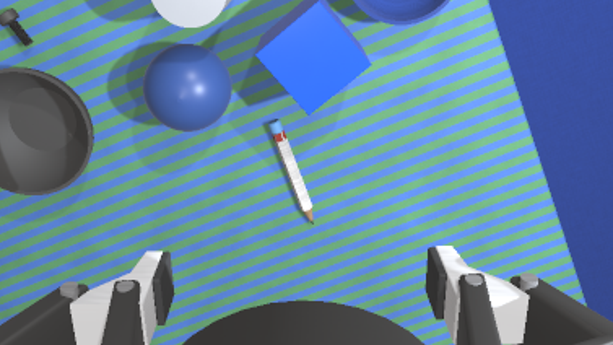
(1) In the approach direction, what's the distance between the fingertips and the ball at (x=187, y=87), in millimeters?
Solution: 238 mm
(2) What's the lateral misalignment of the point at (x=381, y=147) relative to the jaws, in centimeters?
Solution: 7.2 cm to the right
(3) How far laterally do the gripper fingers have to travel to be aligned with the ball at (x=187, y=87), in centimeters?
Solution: 7.7 cm to the left
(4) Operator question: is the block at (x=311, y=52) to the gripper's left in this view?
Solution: no
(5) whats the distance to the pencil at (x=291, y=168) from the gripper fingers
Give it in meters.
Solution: 0.306 m
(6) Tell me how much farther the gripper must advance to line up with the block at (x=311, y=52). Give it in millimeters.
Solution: 232 mm
